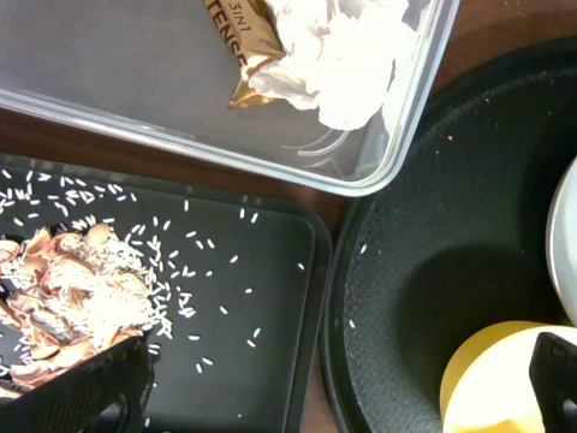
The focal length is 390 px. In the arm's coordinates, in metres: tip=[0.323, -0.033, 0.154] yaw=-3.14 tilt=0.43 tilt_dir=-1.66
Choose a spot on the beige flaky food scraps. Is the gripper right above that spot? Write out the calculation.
Beige flaky food scraps: at (49, 295)
Going straight down, the gripper lands at: (332, 264)
Offset right in the image ≈ -0.172 m
Offset up in the image ≈ -0.020 m
Image right, in the arm's axes = (cos(yaw), sin(yaw)) = (cos(-3.14), sin(-3.14)) = (-1.000, -0.002)
Image up, in the arm's axes = (-sin(yaw), cos(yaw)) = (0.002, -1.000)
Move = offset right × image right + offset up × image up = -0.172 × (-1.000, -0.002) + (-0.020) × (0.002, -1.000) = (0.172, 0.020) m
Target = tip + move = (0.323, -0.033) + (0.172, 0.020) = (0.495, -0.013) m
Distance to move = √(0.172² + 0.020²) = 0.173 m
Lined up (within 0.02 m)? 0.173 ≥ 0.02, so no
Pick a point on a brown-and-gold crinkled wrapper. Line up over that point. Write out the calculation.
Brown-and-gold crinkled wrapper: at (242, 37)
Going straight down, the gripper lands at: (332, 264)
Offset right in the image ≈ -0.051 m
Offset up in the image ≈ 0.128 m
Image right, in the arm's axes = (cos(yaw), sin(yaw)) = (cos(-3.14), sin(-3.14)) = (-1.000, -0.002)
Image up, in the arm's axes = (-sin(yaw), cos(yaw)) = (0.002, -1.000)
Move = offset right × image right + offset up × image up = -0.051 × (-1.000, -0.002) + 0.128 × (0.002, -1.000) = (0.051, -0.128) m
Target = tip + move = (0.323, -0.033) + (0.051, -0.128) = (0.374, -0.161) m
Distance to move = √(0.051² + (-0.128)²) = 0.138 m
Lined up before the move (within 0.02 m)? 0.138 ≥ 0.02, so no
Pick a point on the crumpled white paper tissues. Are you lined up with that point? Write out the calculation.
Crumpled white paper tissues: at (338, 54)
Going straight down, the gripper lands at: (332, 264)
Offset right in the image ≈ 0.001 m
Offset up in the image ≈ 0.112 m
Image right, in the arm's axes = (cos(yaw), sin(yaw)) = (cos(-3.14), sin(-3.14)) = (-1.000, -0.002)
Image up, in the arm's axes = (-sin(yaw), cos(yaw)) = (0.002, -1.000)
Move = offset right × image right + offset up × image up = 0.001 × (-1.000, -0.002) + 0.112 × (0.002, -1.000) = (-0.001, -0.112) m
Target = tip + move = (0.323, -0.033) + (-0.001, -0.112) = (0.322, -0.145) m
Distance to move = √((-0.001)² + (-0.112)²) = 0.112 m
Lined up (within 0.02 m)? 0.112 ≥ 0.02, so no
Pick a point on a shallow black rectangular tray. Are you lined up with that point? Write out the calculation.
Shallow black rectangular tray: at (237, 314)
Going straight down, the gripper lands at: (332, 264)
Offset right in the image ≈ -0.061 m
Offset up in the image ≈ -0.035 m
Image right, in the arm's axes = (cos(yaw), sin(yaw)) = (cos(-3.14), sin(-3.14)) = (-1.000, -0.002)
Image up, in the arm's axes = (-sin(yaw), cos(yaw)) = (0.002, -1.000)
Move = offset right × image right + offset up × image up = -0.061 × (-1.000, -0.002) + (-0.035) × (0.002, -1.000) = (0.061, 0.035) m
Target = tip + move = (0.323, -0.033) + (0.061, 0.035) = (0.384, 0.002) m
Distance to move = √(0.061² + 0.035²) = 0.070 m
Lined up (within 0.02 m)? 0.070 ≥ 0.02, so no
